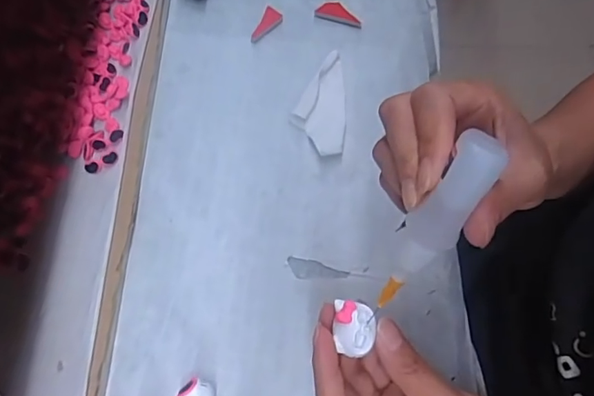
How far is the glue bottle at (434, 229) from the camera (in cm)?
20.6
